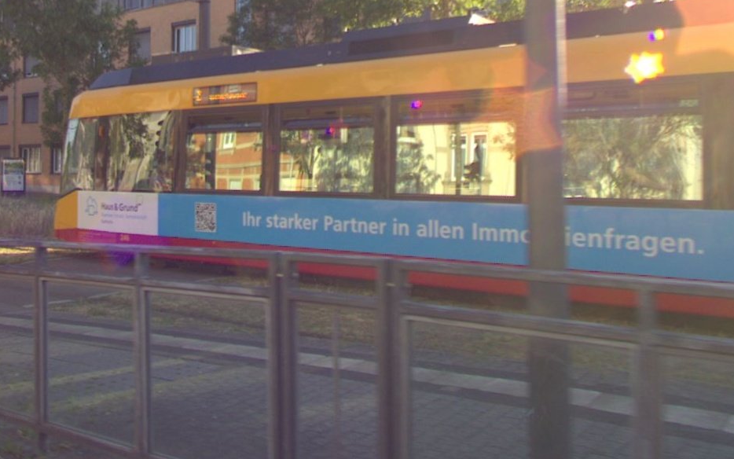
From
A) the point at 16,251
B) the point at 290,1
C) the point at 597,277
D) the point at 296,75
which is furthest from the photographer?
the point at 290,1

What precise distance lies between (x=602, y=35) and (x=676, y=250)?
219cm

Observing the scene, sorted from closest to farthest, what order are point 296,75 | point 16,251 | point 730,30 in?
point 730,30 → point 296,75 → point 16,251

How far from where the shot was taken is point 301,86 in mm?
10430

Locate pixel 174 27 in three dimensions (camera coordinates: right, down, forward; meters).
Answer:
(-11.10, -11.36, 43.64)

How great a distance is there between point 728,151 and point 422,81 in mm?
3213

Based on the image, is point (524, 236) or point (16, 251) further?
point (16, 251)

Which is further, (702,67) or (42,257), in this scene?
(42,257)

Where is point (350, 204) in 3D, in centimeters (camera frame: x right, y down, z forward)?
(-22, -30, 1007)

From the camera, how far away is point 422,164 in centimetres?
958

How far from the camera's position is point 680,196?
819 centimetres

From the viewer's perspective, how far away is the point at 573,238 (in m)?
8.74

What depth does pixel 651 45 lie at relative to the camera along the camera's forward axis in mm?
8286

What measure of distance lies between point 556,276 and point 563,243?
0.35 m

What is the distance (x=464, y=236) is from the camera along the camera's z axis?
933 cm

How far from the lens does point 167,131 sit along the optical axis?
13.3 meters

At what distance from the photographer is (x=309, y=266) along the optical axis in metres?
10.5

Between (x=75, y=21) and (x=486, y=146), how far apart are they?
13515 millimetres

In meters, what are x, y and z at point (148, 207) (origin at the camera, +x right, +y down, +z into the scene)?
(-3.42, -0.30, 11.96)

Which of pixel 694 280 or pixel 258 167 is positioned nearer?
pixel 694 280

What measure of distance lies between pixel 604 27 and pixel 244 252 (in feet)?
17.7

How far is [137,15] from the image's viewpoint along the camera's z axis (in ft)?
148

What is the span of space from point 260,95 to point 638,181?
4.98 metres
